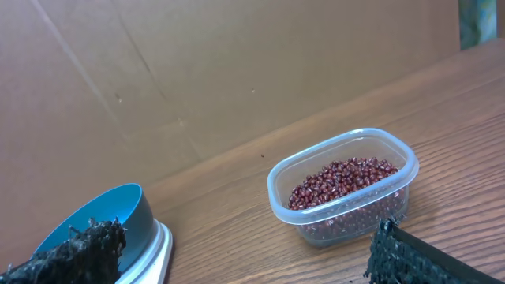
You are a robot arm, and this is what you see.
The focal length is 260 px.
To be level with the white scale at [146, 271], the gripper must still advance 16.7 centimeters.
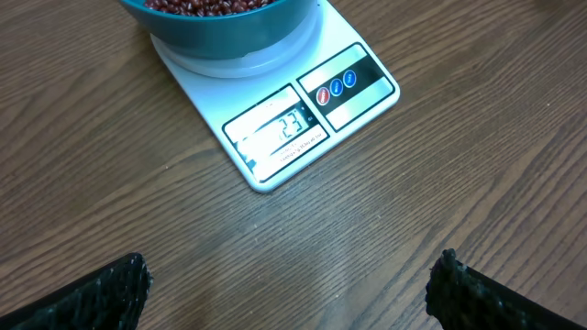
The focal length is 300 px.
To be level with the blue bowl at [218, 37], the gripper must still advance 12.8 centimeters.
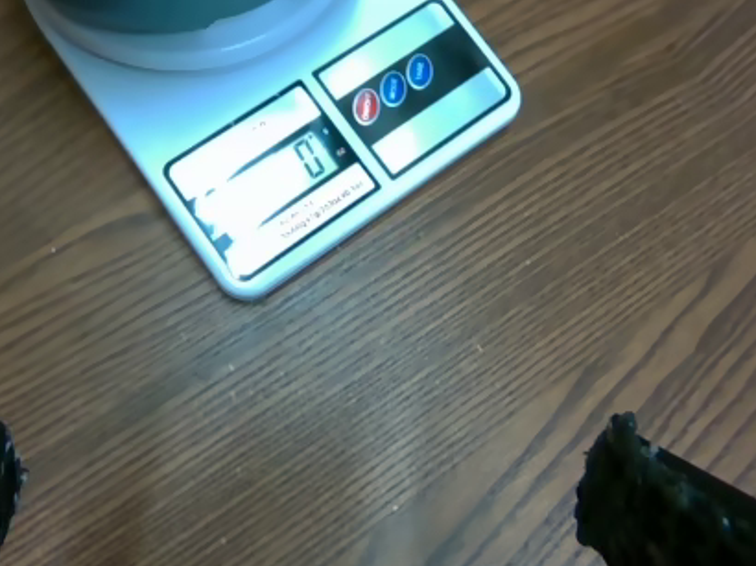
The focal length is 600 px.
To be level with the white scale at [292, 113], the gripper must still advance 17.0 centimeters.
